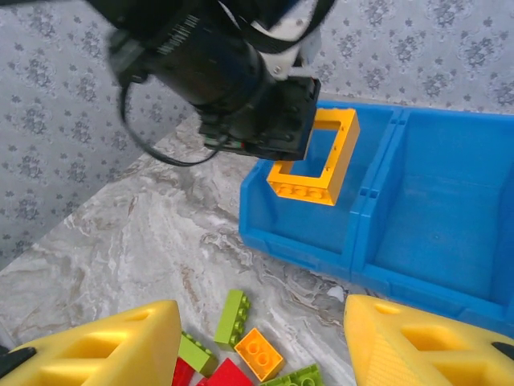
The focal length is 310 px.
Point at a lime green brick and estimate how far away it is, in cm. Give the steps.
Pixel: (230, 326)
Edges: (224, 350), (243, 291)
Span in pixels = √((243 − 224)² + (350 − 291)²) = 62 px
Real span ≈ 6.9 cm
Depth = focal length × real span ÷ span in pixels = 310 × 6.9 ÷ 62 = 34.5 cm
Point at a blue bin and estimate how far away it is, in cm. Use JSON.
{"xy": [309, 235], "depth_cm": 45.3}
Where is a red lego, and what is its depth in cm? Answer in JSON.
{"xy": [185, 373], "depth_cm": 34.3}
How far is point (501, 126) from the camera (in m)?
0.373
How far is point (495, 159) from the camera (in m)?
0.402
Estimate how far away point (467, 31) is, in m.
0.502
